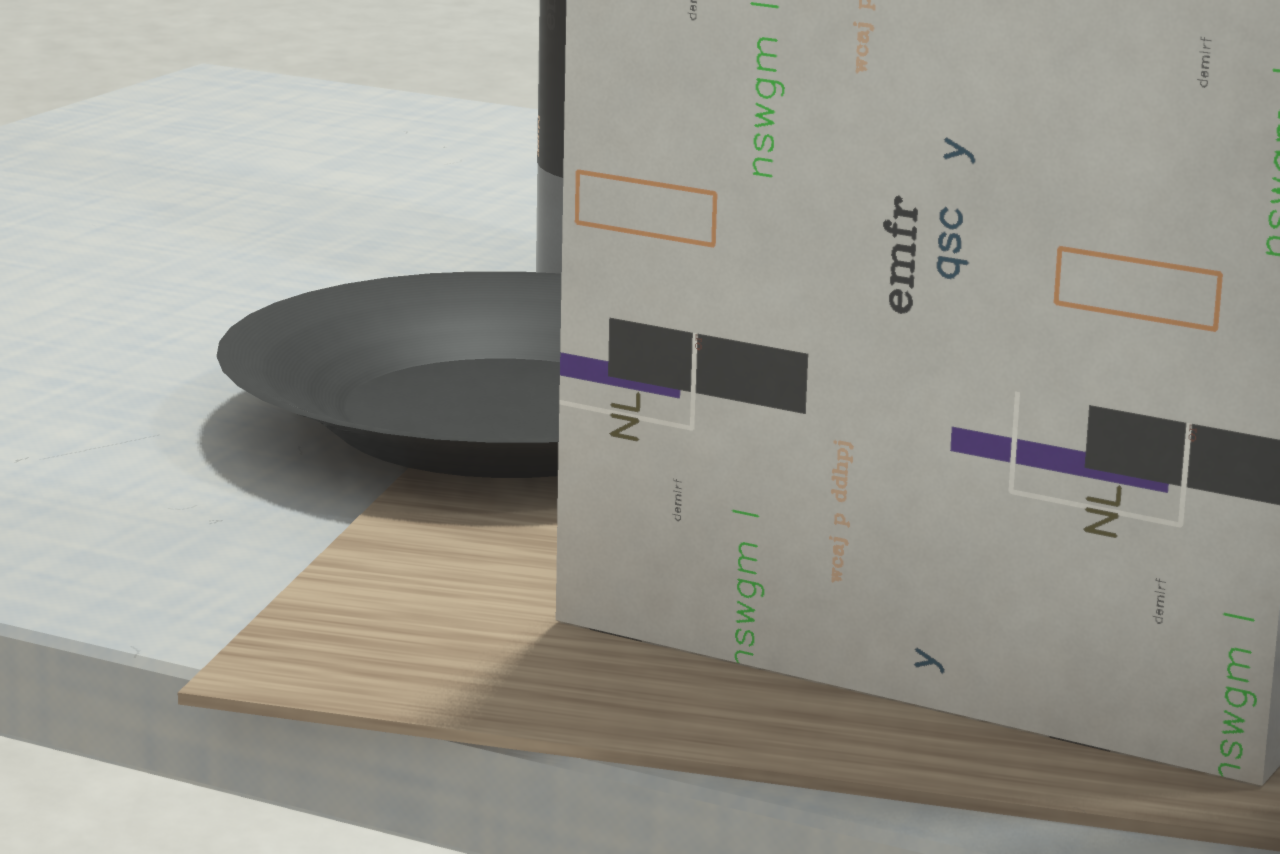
The surface at [100, 619] has a depth from the camera of 69 centimeters.
The distance separating the surface at [550, 155] and the surface at [551, 77] is roughly 2 centimeters.
The surface at [1211, 99] and the surface at [1113, 203] are 3 centimeters apart.
Straight-line distance, the surface at [713, 169] to the surface at [100, 619]: 17 centimeters.
